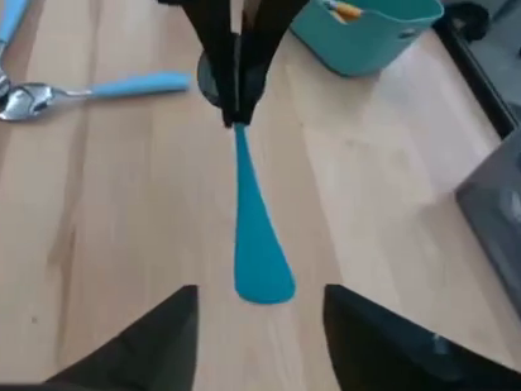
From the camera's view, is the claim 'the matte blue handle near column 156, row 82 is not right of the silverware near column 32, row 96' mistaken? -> yes
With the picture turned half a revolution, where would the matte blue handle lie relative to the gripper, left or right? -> right
